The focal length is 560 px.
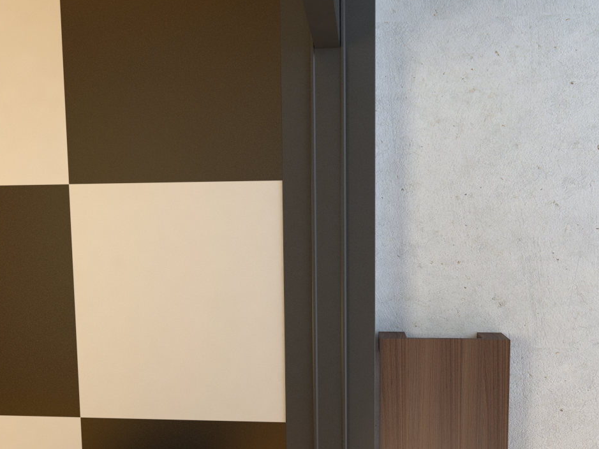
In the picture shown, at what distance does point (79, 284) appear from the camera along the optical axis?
1.58m

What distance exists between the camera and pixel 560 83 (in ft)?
5.13

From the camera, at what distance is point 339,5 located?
4.81ft

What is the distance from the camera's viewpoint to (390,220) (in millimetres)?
1615

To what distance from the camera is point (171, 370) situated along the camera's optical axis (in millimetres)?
1553

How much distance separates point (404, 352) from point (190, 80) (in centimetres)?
93

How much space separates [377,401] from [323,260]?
48 centimetres

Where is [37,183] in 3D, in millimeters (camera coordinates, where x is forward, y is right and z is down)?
(1589, -725, -112)

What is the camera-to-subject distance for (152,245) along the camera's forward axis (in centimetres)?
155

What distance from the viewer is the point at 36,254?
1.59m

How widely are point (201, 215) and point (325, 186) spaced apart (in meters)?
0.35

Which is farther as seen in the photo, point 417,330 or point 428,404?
point 417,330

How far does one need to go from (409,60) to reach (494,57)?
23 cm

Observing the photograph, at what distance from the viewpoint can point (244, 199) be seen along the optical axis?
1.53 meters

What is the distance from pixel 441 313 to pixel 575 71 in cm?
75

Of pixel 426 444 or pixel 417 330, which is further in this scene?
pixel 417 330

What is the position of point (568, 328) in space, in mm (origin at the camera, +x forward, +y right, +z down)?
(1563, 761, 293)

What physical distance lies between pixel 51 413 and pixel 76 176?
2.24 ft

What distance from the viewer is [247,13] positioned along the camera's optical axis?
1521 mm

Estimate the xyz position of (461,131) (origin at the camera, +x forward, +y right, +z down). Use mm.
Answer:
(1593, 452, -259)
